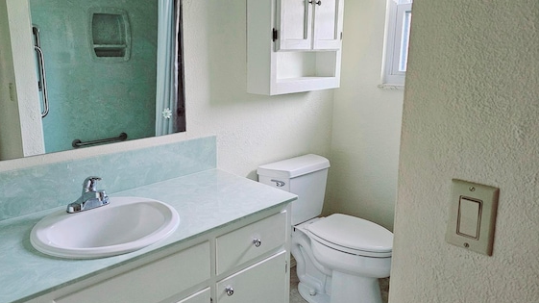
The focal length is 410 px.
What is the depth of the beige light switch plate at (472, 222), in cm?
60.8
